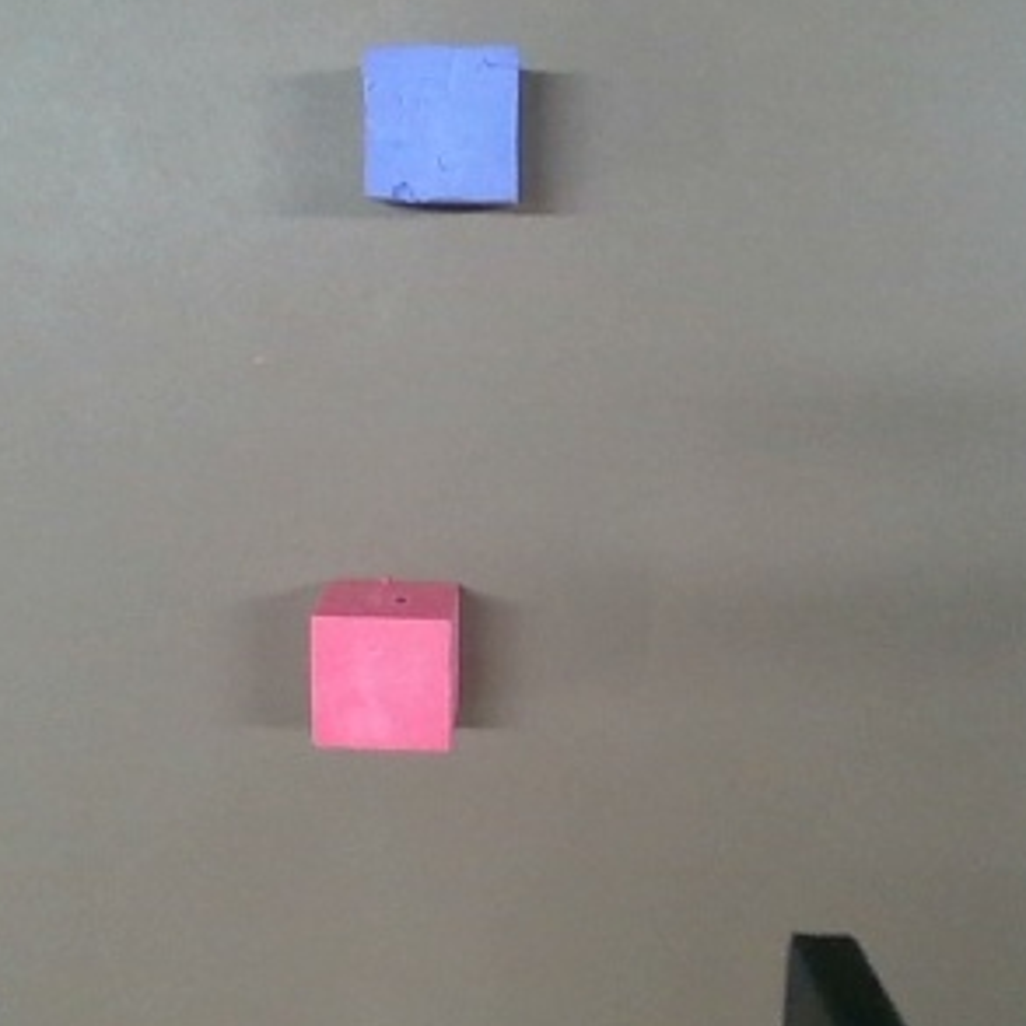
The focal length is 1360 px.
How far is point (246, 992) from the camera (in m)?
0.666
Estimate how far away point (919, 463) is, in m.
0.607
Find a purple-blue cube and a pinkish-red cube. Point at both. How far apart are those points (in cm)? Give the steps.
Purple-blue cube: pixel (435, 99), depth ≈ 52.8 cm
Pinkish-red cube: pixel (386, 639), depth ≈ 57.0 cm
Offset across the image ≈ 21.5 cm
Depth offset = 57.0 − 52.8 = 4.2 cm
Total distance = √(offset across the image² + depth offset²) = √(21.5² + 4.2²) = 21.9 cm
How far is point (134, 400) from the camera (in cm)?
61.4
